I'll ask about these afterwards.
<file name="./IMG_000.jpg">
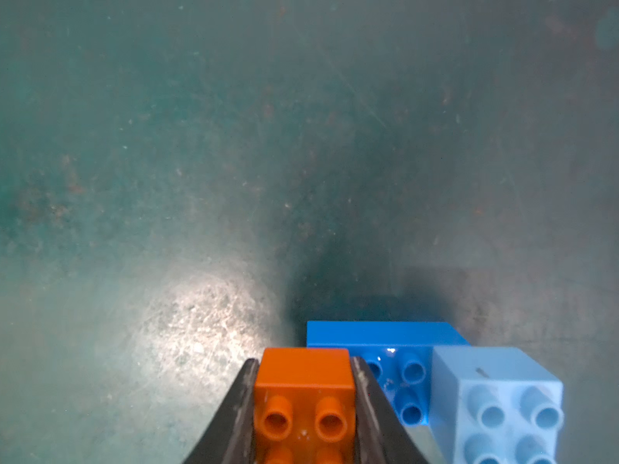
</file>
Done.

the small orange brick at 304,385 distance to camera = 7.4 cm
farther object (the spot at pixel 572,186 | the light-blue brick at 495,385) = the spot at pixel 572,186
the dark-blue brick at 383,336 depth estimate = 10.6 cm
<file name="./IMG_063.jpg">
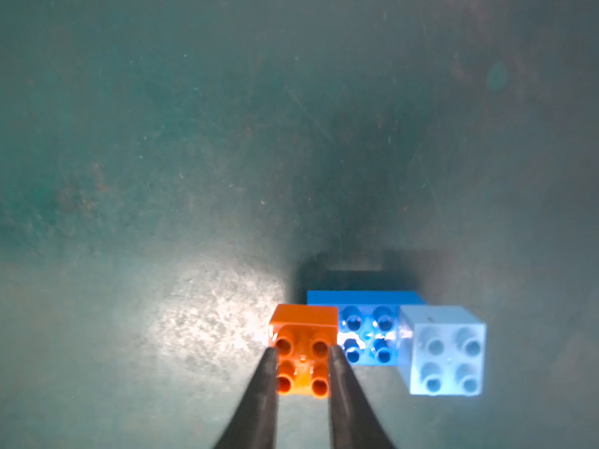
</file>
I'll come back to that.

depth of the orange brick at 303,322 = 11.2 cm
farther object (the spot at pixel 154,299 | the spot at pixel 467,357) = the spot at pixel 154,299
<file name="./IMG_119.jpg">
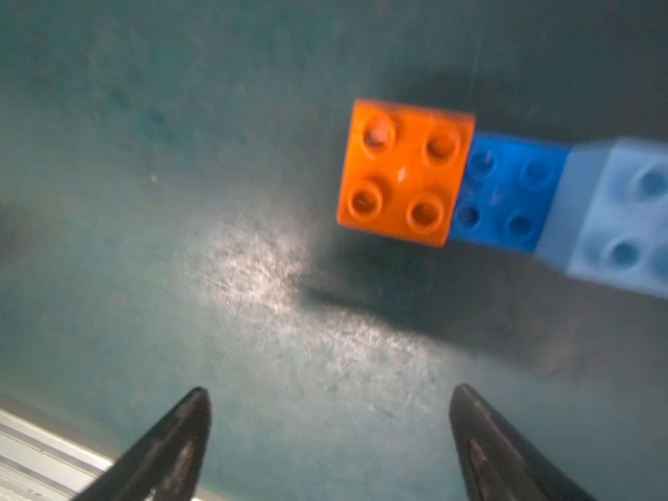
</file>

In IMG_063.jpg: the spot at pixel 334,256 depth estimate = 15.2 cm
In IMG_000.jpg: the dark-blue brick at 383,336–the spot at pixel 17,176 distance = 17.3 cm
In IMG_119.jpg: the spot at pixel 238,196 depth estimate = 13.0 cm
